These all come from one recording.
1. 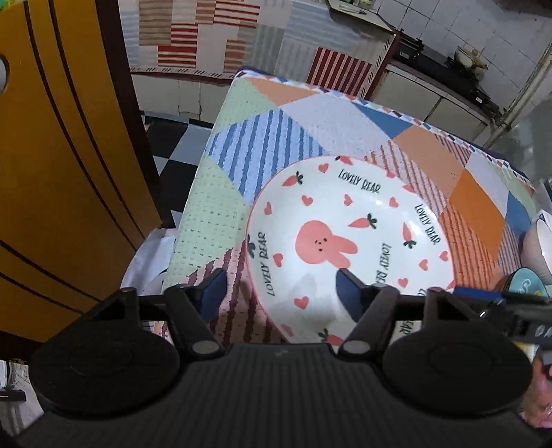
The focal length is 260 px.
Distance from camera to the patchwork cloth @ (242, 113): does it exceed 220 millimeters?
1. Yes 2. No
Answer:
1
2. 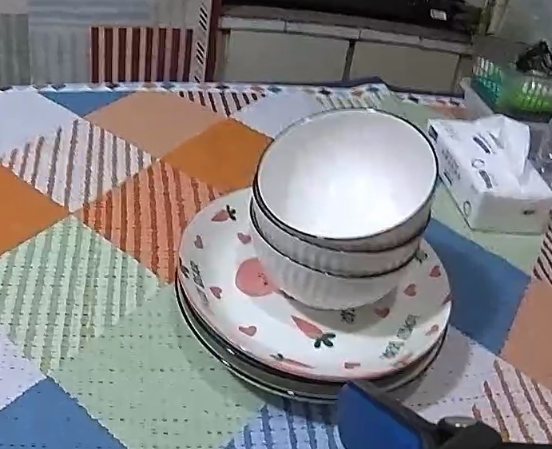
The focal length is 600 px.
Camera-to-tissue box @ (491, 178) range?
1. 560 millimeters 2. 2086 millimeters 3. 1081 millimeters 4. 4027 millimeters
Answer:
1
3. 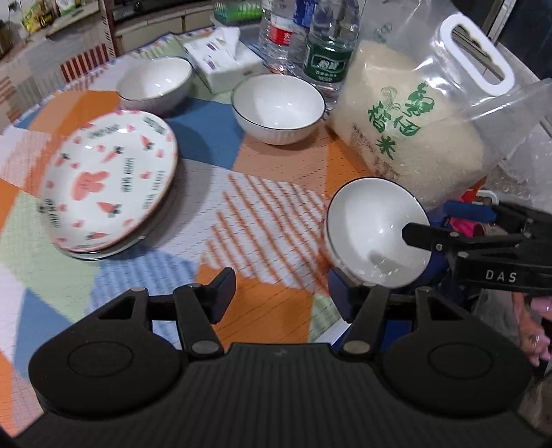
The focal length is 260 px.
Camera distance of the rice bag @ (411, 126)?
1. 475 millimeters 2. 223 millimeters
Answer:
2
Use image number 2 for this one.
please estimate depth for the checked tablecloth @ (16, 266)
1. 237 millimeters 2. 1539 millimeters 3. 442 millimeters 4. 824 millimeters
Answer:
3
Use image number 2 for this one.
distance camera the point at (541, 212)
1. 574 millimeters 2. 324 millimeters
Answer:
1
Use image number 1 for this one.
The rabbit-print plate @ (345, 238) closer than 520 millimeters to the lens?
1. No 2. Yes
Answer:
2
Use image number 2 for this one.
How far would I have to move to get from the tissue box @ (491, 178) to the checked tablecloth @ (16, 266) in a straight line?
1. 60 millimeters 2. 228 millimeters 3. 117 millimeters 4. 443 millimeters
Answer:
4
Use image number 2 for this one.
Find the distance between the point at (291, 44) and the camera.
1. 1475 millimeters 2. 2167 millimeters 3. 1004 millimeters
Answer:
1
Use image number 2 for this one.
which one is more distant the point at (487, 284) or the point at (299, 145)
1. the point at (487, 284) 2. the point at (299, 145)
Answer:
1
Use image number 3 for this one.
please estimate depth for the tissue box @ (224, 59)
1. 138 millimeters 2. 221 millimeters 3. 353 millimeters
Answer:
3
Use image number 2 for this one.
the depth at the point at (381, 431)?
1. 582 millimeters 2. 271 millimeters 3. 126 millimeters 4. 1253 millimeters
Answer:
3
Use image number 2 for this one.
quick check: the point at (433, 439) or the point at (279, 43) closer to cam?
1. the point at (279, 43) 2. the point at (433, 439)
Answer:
2
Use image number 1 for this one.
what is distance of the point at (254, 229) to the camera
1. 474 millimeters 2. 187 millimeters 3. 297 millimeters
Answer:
2
